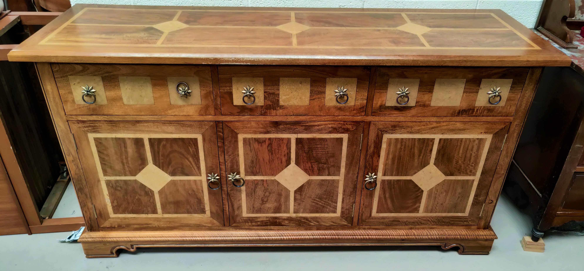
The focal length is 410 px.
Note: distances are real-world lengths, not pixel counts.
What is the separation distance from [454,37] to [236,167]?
99 centimetres

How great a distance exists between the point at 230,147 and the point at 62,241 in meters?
1.02

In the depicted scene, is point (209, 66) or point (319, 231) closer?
point (209, 66)

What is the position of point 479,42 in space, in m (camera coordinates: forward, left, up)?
(1.54, -0.70, 0.35)

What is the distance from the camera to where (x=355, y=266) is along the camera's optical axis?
187 centimetres

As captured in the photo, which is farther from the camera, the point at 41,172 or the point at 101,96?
the point at 41,172

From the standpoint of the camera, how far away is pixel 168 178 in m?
1.69

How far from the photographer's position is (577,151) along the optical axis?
1.68 meters

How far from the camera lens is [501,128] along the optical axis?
5.25 ft

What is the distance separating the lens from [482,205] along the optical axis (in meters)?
1.81

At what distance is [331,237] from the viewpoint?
186 cm

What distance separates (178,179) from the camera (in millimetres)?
1702

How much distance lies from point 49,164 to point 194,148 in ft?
3.50

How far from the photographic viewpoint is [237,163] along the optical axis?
1.67 metres

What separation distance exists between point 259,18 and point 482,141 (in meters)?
1.04

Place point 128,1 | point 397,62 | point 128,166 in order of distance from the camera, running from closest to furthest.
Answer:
point 397,62 < point 128,166 < point 128,1

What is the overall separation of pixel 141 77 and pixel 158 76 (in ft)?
0.19

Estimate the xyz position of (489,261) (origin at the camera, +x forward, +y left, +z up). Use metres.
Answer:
(1.89, -0.90, -0.58)

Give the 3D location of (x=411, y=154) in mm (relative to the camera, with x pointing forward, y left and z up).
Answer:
(1659, -480, -75)

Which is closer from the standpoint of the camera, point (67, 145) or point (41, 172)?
point (67, 145)

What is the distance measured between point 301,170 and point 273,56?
52 cm

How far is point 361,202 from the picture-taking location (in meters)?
1.79

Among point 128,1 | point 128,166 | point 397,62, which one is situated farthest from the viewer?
point 128,1
